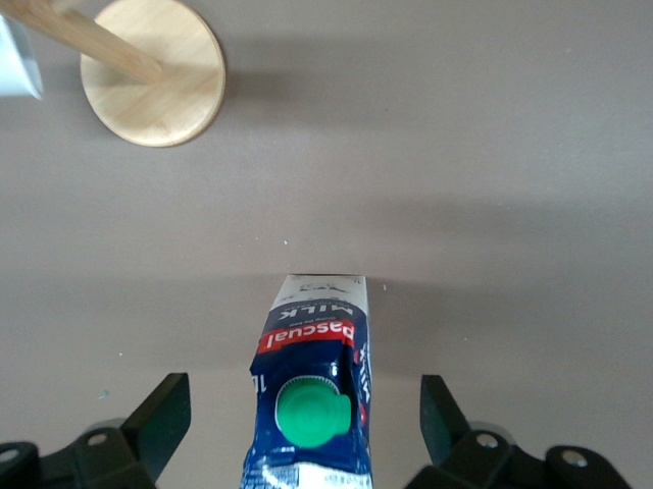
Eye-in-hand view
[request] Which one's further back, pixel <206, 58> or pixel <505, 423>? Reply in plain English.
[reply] It would be pixel <505, 423>.
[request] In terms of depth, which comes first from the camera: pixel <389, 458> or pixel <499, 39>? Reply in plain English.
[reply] Pixel <499, 39> is nearer the lens.
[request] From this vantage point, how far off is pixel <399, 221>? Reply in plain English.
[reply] Around 0.367 m.
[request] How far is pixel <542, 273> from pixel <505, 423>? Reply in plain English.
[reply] It comes to 0.159 m.
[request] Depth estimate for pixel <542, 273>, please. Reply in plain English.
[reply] It's about 0.371 m away.
